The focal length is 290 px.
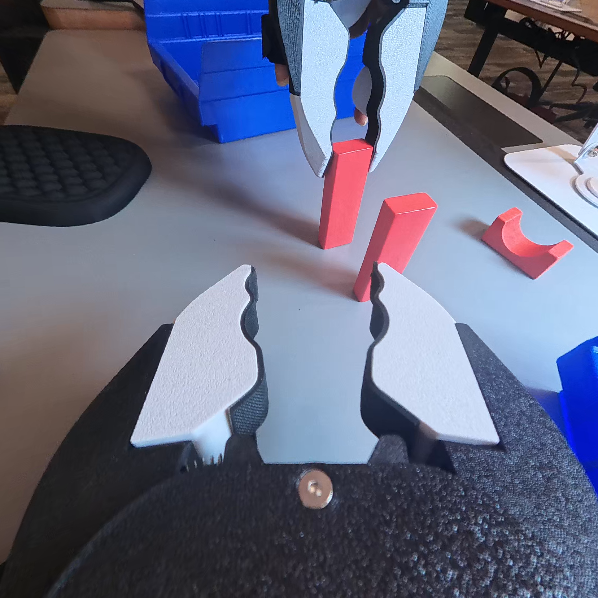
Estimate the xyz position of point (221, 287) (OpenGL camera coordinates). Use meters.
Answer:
(-0.028, 0.005, -0.111)

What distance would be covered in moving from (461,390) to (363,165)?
17.7 centimetres

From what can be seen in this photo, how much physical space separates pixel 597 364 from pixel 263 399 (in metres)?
0.19

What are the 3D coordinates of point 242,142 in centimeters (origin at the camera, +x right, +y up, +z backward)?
(-6.8, 19.5, -35.4)

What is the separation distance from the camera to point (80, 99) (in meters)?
0.39

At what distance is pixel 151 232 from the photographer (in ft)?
0.86

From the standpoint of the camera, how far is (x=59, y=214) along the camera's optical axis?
25.4 centimetres

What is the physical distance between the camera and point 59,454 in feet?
0.21

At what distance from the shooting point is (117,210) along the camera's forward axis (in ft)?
0.89

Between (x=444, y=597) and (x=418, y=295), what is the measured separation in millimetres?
78

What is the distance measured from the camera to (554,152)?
0.38m

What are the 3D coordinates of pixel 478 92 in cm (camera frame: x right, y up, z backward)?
(33.1, 38.0, -49.4)

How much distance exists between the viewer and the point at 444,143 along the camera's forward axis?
384mm

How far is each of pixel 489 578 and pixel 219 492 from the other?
0.04 metres

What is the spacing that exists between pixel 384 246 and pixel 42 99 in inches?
19.32

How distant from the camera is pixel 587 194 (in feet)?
1.04

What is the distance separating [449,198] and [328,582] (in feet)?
1.17

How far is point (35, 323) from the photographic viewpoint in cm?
21.1
